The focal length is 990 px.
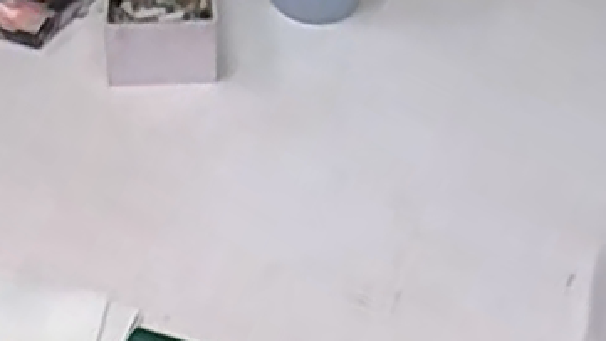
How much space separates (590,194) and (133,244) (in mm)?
336

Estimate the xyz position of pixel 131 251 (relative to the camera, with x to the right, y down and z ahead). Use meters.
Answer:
(-0.117, 0.055, 0.664)

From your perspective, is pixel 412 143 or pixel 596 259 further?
pixel 412 143

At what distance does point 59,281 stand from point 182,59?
0.234 meters

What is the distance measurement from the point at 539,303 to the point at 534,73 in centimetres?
25.7

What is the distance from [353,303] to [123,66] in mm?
282

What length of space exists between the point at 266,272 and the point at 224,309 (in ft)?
0.147

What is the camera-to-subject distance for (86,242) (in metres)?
0.662

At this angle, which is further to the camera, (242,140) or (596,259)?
(242,140)

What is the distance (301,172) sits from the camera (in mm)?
753

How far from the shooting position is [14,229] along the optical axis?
2.170 feet

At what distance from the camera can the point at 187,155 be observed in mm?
752

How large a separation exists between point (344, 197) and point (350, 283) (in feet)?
0.293

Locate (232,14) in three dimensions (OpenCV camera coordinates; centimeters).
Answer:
(-6.4, -14.0, 89.4)

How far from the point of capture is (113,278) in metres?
0.643

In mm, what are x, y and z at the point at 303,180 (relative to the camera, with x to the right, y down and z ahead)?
(-1, 8, 744)

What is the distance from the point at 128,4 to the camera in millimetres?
860

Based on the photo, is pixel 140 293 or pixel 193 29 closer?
pixel 140 293

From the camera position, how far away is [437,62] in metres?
0.851

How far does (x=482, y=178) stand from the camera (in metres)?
0.750

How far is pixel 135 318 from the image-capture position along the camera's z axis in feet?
2.038
